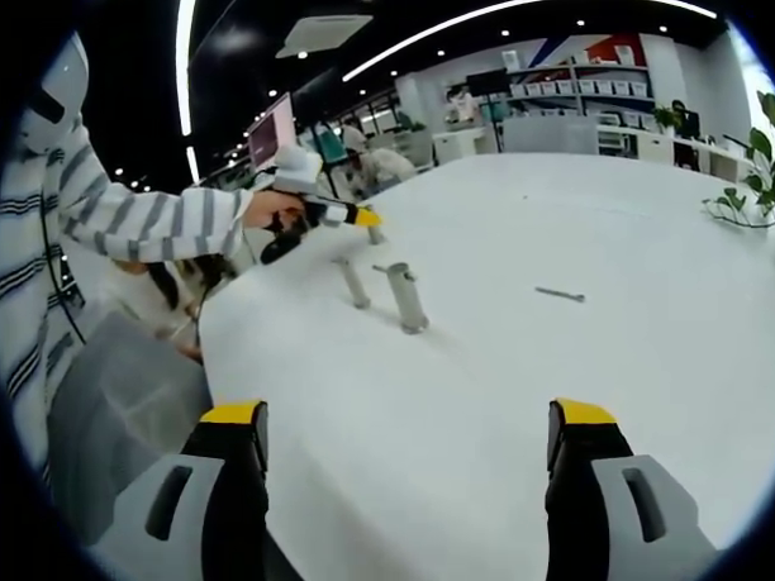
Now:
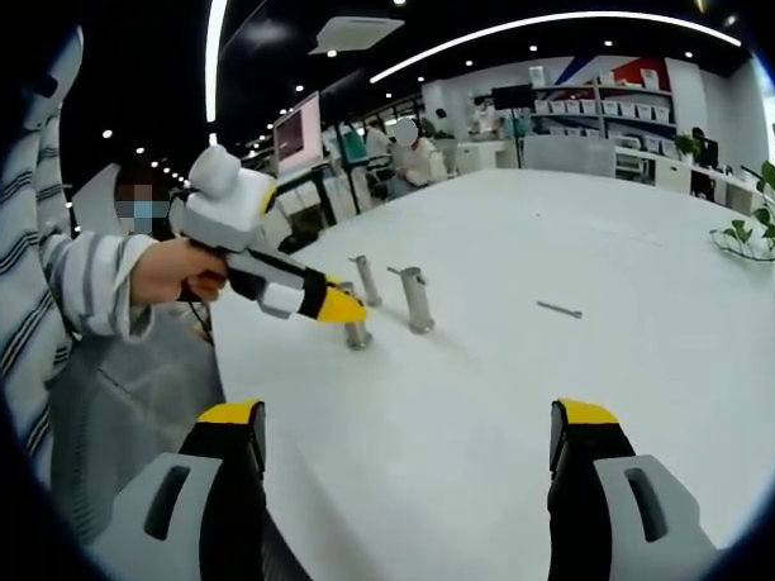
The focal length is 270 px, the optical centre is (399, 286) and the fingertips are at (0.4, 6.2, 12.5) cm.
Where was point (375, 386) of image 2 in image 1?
[372, 387]
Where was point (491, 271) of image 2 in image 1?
[482, 260]
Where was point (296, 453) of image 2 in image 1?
[301, 451]
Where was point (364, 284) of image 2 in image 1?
[349, 285]
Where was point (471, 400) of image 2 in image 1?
[473, 401]
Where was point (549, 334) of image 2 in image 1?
[549, 322]
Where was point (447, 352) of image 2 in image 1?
[443, 349]
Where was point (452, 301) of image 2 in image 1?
[444, 296]
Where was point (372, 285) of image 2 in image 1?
[359, 286]
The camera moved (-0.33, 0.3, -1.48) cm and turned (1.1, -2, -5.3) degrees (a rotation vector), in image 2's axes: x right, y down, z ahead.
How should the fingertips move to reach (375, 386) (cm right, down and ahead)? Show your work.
Match in image 1: (372, 387)
Lens distortion: small
Corrected for the turn = (372, 387) rotated by (-1.1, 2, 5.3) degrees = (372, 390)
Parallax in y = 390 - 386 = 4 px, too small to triangulate
Depth ≈ 21.8 cm
Right of the camera ≈ -2.0 cm
Down from the camera ≈ 8.5 cm
From the fingertips = (right, down, depth) - fingertips = (-2.0, 8.5, 21.8) - (0.4, 6.2, 12.5) = (-2.4, 2.3, 9.3) cm
Between the fingers? no
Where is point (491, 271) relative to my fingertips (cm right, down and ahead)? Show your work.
Match in image 1: (482, 260)
Lens distortion: small
Corrected for the turn = (482, 260) rotated by (-1.1, 2, 5.3) degrees = (494, 273)
Parallax in x = 494 - 491 = 3 px, too small to triangulate
Depth ≈ 33.6 cm
Right of the camera ≈ 12.1 cm
Down from the camera ≈ -2.0 cm
From the fingertips = (right, down, depth) - fingertips = (12.1, -2.0, 33.6) - (0.4, 6.2, 12.5) = (11.7, -8.2, 21.1) cm
Between the fingers? no
